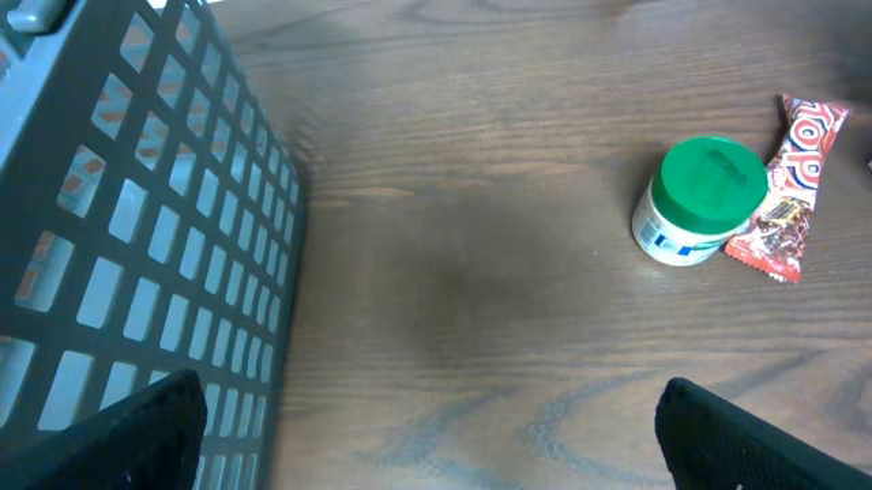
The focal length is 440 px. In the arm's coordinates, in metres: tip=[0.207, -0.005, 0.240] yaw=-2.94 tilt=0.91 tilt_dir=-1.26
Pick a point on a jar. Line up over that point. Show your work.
Jar: at (703, 196)
Where the gripper would land: (483, 441)
Offset right in the picture ≈ 0.151 m
Offset up in the picture ≈ 0.144 m
Picture right, in the arm's axes = (cos(yaw), sin(yaw)) = (cos(-2.94), sin(-2.94)) = (-0.980, -0.200)
Picture up, in the arm's axes = (-sin(yaw), cos(yaw)) = (0.200, -0.980)
Move = offset right × picture right + offset up × picture up = 0.151 × (-0.980, -0.200) + 0.144 × (0.200, -0.980) = (-0.119, -0.171) m
New position = tip + move = (0.207, -0.005) + (-0.119, -0.171) = (0.088, -0.176) m
Distance to move = √((-0.119)² + (-0.171)²) = 0.208 m
Already lined up (within 0.02 m)? 0.208 ≥ 0.02, so no
